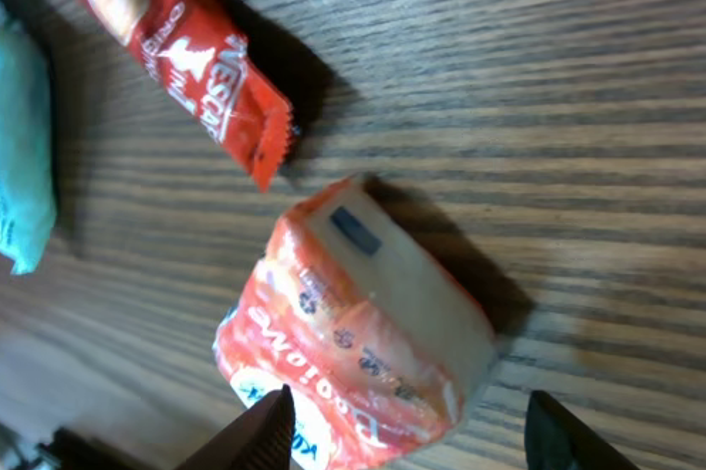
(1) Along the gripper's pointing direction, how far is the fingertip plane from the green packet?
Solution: 8.2 centimeters.
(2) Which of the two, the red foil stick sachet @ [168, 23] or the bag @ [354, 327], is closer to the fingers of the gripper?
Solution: The bag.
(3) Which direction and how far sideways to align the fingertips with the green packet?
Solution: 14.5 centimeters to the left.
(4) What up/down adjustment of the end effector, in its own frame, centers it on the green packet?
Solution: 1.3 centimeters up.
